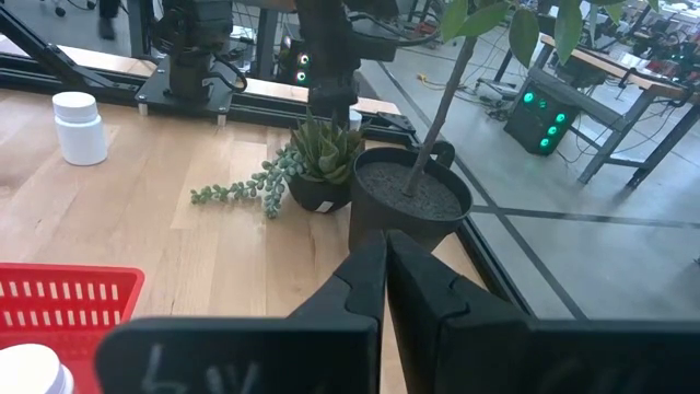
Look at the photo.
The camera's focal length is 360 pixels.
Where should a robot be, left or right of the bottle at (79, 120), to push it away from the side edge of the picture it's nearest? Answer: left
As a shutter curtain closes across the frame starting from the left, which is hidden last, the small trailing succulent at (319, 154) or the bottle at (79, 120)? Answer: the small trailing succulent
